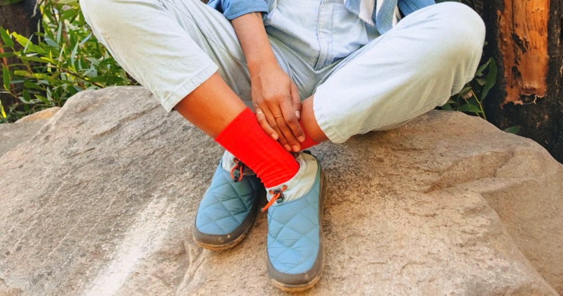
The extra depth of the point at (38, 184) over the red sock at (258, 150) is forty centimetres.
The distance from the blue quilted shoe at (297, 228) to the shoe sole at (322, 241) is five centimetres.
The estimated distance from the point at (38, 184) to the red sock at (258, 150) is sixty-five centimetres.
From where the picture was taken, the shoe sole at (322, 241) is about one hundred forty centimetres away.
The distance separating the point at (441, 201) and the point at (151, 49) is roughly sixty centimetres.
